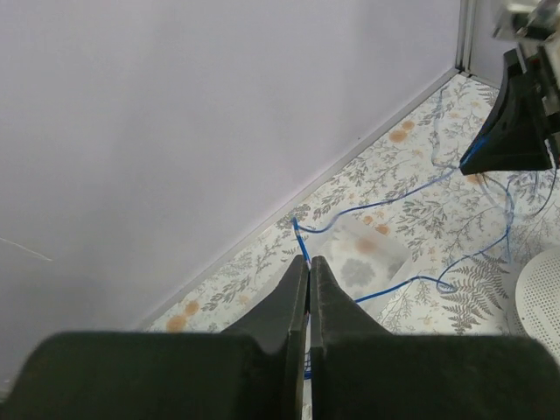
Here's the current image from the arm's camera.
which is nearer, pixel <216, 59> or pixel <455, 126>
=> Pixel <216, 59>.
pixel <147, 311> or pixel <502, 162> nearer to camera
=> Pixel <502, 162>.
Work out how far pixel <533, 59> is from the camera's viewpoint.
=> Roughly 10.5 in.
